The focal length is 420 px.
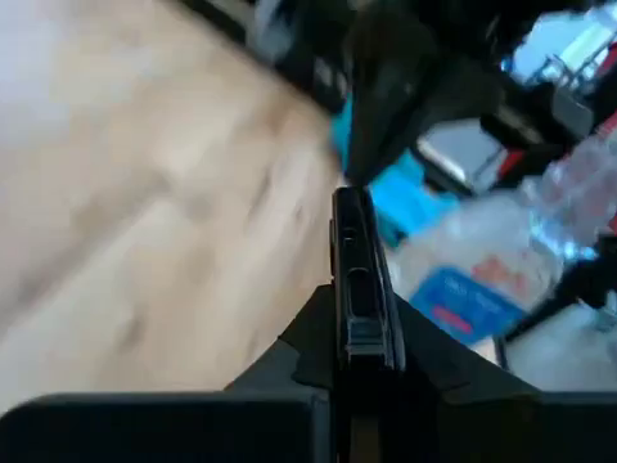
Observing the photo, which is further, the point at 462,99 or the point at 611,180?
the point at 611,180

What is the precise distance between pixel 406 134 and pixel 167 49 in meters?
0.426

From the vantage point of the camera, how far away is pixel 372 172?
0.672 ft

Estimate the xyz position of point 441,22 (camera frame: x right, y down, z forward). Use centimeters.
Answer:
(6.2, -9.8, 19.3)

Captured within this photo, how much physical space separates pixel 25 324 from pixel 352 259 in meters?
0.216

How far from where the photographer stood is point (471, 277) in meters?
0.323

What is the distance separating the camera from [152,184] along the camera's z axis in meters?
0.350

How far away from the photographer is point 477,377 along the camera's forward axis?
0.198 feet

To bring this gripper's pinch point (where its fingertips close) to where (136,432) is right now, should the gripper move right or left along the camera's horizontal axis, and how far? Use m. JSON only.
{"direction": "left", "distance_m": 0.027}

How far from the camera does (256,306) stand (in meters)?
0.323

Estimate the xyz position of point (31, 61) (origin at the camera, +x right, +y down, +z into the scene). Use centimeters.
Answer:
(-24.4, -15.0, 37.1)

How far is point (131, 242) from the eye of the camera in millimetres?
301

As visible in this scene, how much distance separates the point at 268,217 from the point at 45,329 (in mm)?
216

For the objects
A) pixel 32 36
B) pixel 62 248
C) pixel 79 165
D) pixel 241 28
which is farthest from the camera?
pixel 241 28

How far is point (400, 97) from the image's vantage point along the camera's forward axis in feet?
0.642

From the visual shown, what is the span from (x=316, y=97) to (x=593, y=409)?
0.648 meters

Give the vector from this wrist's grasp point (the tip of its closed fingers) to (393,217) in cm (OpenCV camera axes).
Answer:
(8.6, -3.6, 37.2)

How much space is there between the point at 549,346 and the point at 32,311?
2435 millimetres

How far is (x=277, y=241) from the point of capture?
1.277ft

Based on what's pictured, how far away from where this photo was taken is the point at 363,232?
0.102 meters

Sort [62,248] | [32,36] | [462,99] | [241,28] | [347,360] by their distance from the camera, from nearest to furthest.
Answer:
[347,360] → [462,99] → [62,248] → [32,36] → [241,28]

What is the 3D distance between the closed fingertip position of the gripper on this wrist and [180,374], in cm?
18.5

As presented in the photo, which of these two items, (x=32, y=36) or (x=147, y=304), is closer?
(x=147, y=304)

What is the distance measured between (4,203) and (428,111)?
26.4 cm

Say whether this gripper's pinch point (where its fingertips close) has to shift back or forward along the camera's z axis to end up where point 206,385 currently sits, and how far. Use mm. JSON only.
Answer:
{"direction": "forward", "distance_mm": 150}

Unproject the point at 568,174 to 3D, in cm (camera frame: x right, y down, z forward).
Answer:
(18.5, -4.1, 28.9)

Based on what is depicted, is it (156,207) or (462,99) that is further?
(156,207)
